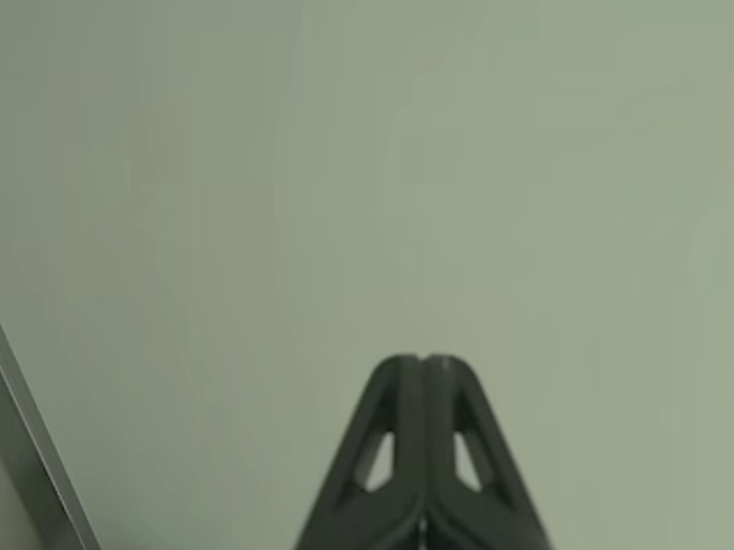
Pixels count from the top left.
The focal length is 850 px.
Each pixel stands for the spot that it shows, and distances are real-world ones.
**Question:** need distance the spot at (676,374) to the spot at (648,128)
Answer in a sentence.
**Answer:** From the spot at (676,374) to the spot at (648,128) it is 21.4cm.

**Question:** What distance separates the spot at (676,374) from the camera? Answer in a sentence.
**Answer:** The camera sees the spot at (676,374) at a depth of 66.3cm.

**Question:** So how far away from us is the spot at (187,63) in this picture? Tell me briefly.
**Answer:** The spot at (187,63) is at a depth of 57.8cm.

